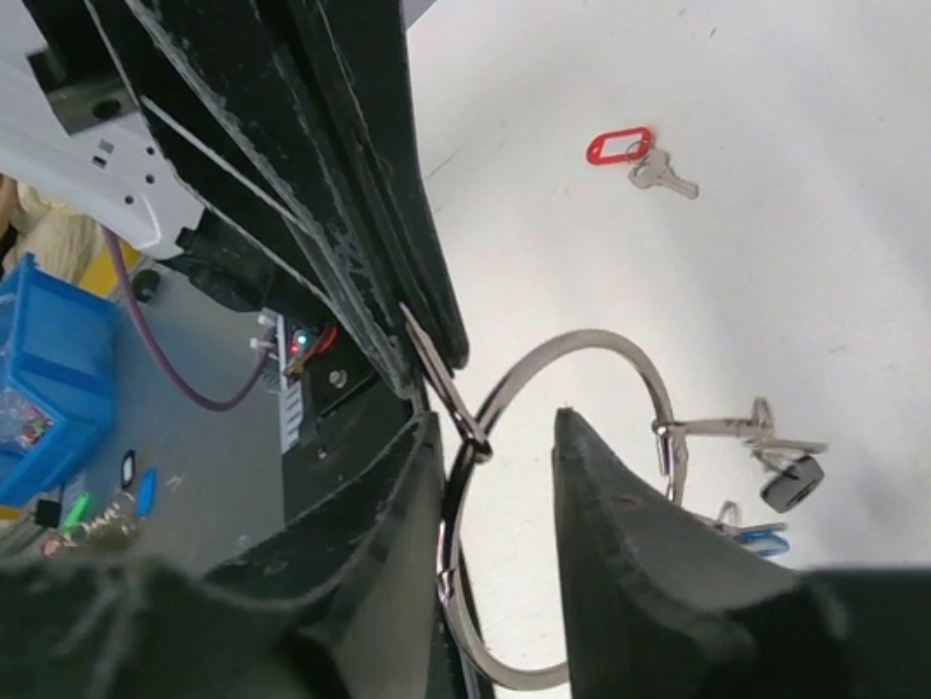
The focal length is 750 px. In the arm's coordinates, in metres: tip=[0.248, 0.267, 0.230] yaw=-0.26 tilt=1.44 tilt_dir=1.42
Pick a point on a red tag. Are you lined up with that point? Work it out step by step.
Red tag: pixel (630, 141)
Spot straight below the gripper: (845, 590)
Error right in the picture: about -0.068 m
Error up in the picture: about 0.276 m
Picture right, in the arm's axes = (cos(yaw), sin(yaw)) = (cos(-0.26), sin(-0.26)) = (0.966, -0.257)
Picture up, in the arm's axes = (-sin(yaw), cos(yaw)) = (0.257, 0.966)
Move = error right * picture right + error up * picture up = -0.068 * (0.966, -0.257) + 0.276 * (0.257, 0.966) = (0.005, 0.284) m
Target = tip + move = (0.248, 0.267) + (0.005, 0.284) = (0.253, 0.551) m
Distance to move = sqrt(0.005^2 + 0.284^2) = 0.284 m
Lined up (within 0.02 m)? 0.284 >= 0.02, so no
